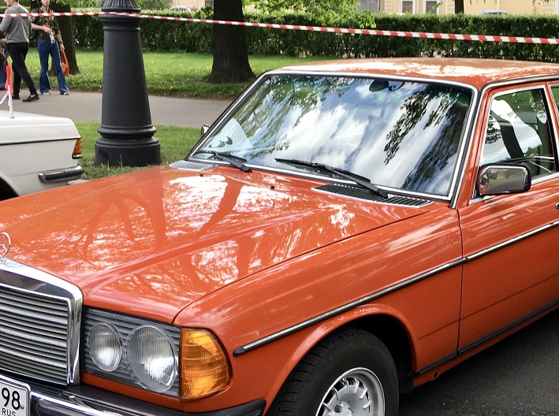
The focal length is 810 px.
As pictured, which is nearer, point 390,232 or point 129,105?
point 390,232

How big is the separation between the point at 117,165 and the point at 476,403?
220 inches

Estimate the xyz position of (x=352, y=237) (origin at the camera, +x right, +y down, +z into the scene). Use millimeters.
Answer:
(284, 116, 3157)

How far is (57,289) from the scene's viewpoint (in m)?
2.77

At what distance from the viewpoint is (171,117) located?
1334 centimetres

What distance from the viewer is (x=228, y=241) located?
3081 mm

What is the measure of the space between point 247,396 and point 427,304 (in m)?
1.02

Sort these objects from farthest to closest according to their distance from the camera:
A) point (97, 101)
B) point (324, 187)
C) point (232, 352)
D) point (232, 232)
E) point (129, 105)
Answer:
point (97, 101) → point (129, 105) → point (324, 187) → point (232, 232) → point (232, 352)

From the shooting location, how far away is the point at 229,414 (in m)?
2.63

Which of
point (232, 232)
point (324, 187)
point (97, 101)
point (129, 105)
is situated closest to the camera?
point (232, 232)

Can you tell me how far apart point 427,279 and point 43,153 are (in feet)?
14.2

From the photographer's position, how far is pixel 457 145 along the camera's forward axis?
374 cm

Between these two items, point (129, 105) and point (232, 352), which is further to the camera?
point (129, 105)

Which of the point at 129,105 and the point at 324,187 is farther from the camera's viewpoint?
the point at 129,105

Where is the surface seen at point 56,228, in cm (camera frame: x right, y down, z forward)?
(-91, 9, 332)

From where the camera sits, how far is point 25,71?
15.4 metres

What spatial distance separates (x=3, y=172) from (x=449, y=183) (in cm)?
414

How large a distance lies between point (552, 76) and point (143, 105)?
17.1 feet

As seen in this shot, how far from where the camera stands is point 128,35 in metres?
8.58

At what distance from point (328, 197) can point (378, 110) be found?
0.63m

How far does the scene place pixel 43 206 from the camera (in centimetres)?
372

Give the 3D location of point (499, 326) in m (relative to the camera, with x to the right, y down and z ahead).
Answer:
(1.06, 0.57, 3.87)

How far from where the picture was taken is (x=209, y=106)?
14585 millimetres
